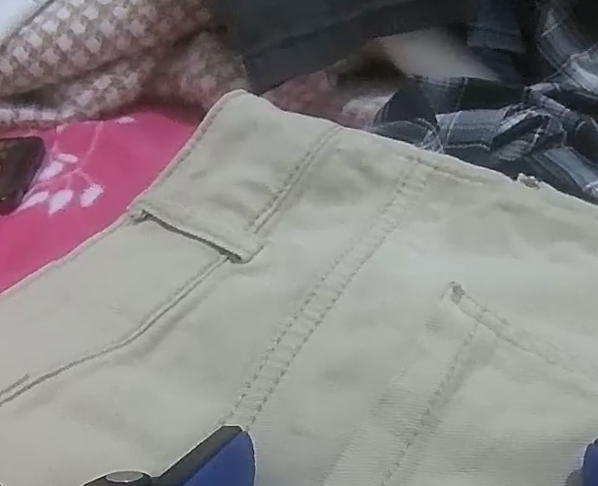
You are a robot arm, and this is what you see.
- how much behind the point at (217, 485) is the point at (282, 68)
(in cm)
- Estimated 22.5 cm.
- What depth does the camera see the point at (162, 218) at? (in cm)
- Looks like 22.1 cm.
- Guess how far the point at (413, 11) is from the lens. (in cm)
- Roughly 36.3 cm from the viewpoint.
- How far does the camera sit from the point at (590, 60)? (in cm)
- 36.5 cm, roughly.
